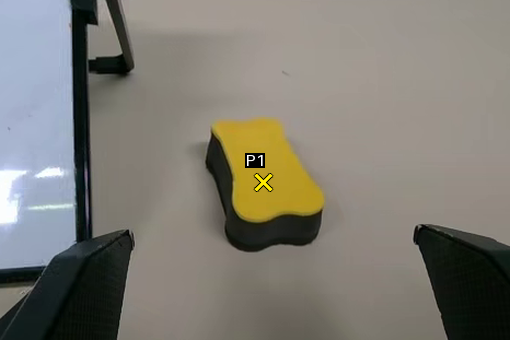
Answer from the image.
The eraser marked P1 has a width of 0.038 m.
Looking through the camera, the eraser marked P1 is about 0.173 m away.
